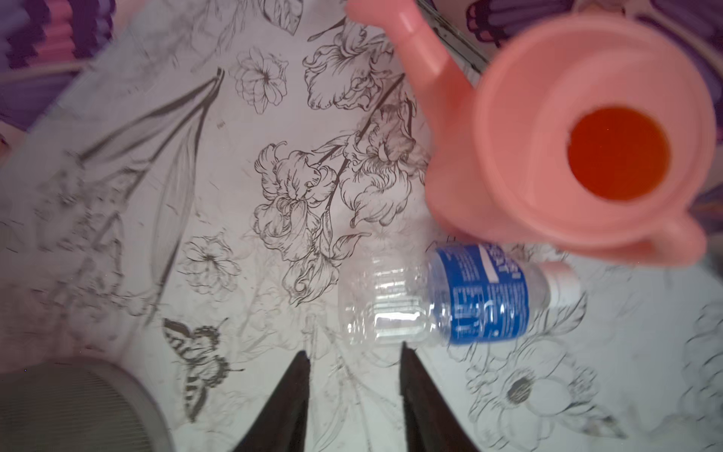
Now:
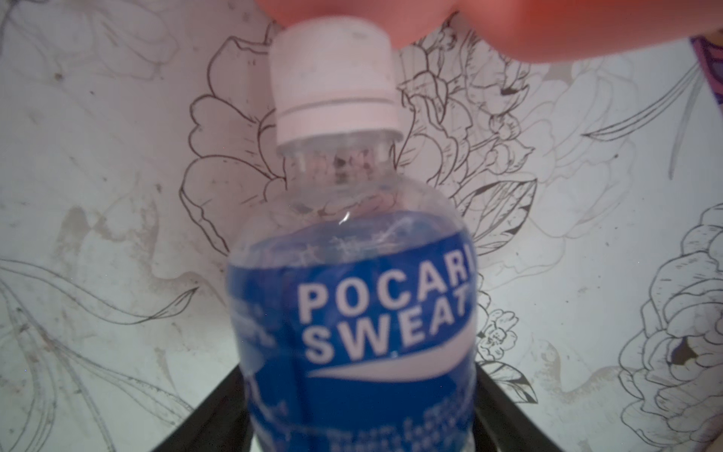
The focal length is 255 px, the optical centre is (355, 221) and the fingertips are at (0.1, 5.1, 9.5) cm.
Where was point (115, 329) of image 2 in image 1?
[378, 369]
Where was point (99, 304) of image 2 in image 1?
[373, 356]
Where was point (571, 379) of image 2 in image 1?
[648, 422]
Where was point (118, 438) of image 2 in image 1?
[372, 434]
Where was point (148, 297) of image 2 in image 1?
[394, 353]
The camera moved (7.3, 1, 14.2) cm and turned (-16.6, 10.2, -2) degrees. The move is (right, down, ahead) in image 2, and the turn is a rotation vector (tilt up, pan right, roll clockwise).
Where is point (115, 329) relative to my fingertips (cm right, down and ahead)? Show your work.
In image 1: (378, 369)
Lens distortion: small
Without the rotation = (378, 369) rotated by (16.6, -10.2, 2) degrees = (329, 282)
Parallax in x = 329 - 115 = 214 px
Pixels from centre = 329 - 355 = -26 px
Depth = (focal length * move right - pixels from centre * move ahead) / parallax = (255 * 7.3 - (-26) * 14.2) / 214 = (1861.5 - (-369.2)) / 214 = 2230.7 / 214 = 10.4 cm
Right of the camera: about -9.8 cm
Down from the camera: about 4.1 cm
Offset = (right, down, depth) - fingertips = (-9.8, 4.1, 10.4) - (0.1, 5.1, 9.5) = (-9.9, -1.0, 0.9) cm
If I closed now, would that point be between the fingertips? no
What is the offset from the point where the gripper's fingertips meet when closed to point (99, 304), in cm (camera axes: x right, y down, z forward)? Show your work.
In image 1: (373, 356)
Lens distortion: small
Without the rotation = (373, 356) rotated by (16.6, -10.2, 2) degrees = (325, 272)
Parallax in x = 325 - 99 = 226 px
Pixels from centre = 325 - 355 = -30 px
Depth = (focal length * move right - pixels from centre * move ahead) / parallax = (255 * 7.3 - (-30) * 14.2) / 226 = (1861.5 - (-426)) / 226 = 2287.5 / 226 = 10.1 cm
Right of the camera: about -10.1 cm
Down from the camera: about 3.1 cm
Offset = (right, down, depth) - fingertips = (-10.1, 3.1, 10.1) - (0.1, 5.1, 9.5) = (-10.2, -2.0, 0.6) cm
If I closed now, would that point be between the fingertips? no
